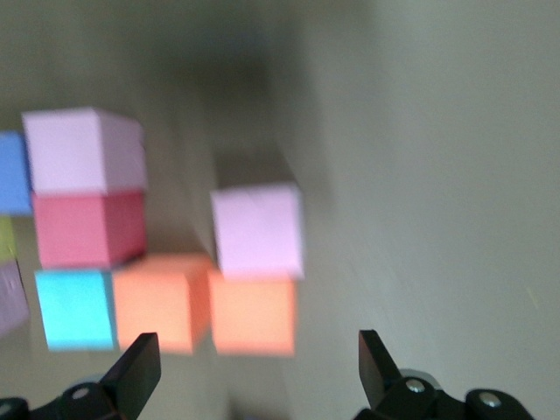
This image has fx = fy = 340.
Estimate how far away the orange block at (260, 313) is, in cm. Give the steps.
Physical size ≈ 6.3 cm
Edges: (211, 312), (295, 314)
Size in pixels = √((295 − 211)² + (314 − 312)²) = 84 px
Distance = focal length × physical size ÷ size in pixels = 340 × 6.3 ÷ 84 = 25.5 cm
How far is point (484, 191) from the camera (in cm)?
28.5
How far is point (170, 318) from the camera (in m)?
0.257
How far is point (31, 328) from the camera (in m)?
0.347
